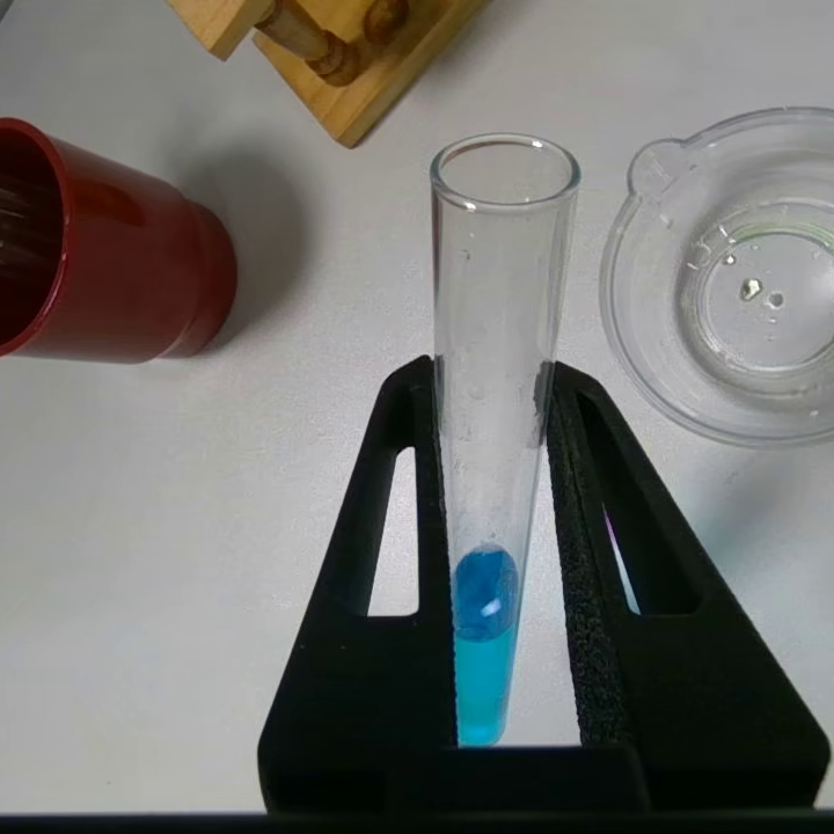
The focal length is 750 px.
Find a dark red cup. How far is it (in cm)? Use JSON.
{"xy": [127, 299], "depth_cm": 26.8}
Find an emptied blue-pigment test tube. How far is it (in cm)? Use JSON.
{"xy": [492, 461], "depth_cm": 12.3}
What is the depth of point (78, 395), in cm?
36.6
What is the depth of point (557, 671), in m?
0.26
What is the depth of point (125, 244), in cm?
26.0
